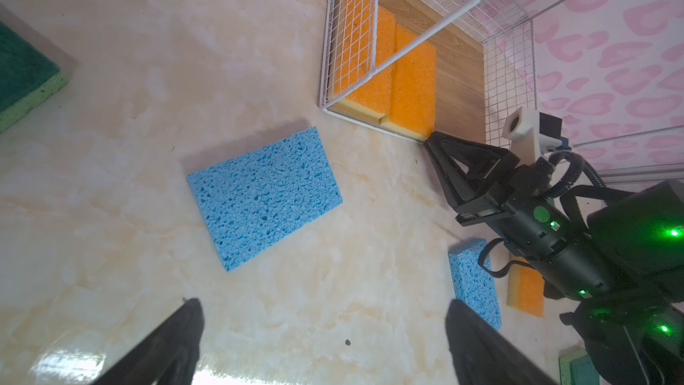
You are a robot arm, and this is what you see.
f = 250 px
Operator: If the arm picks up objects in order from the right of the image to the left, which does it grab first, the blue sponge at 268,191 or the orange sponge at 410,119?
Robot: the orange sponge
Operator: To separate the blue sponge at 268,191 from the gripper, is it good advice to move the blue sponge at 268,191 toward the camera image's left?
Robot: yes
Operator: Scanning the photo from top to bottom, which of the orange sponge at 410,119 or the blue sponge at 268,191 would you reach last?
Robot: the blue sponge
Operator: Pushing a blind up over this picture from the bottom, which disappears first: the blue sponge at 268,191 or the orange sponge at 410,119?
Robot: the blue sponge
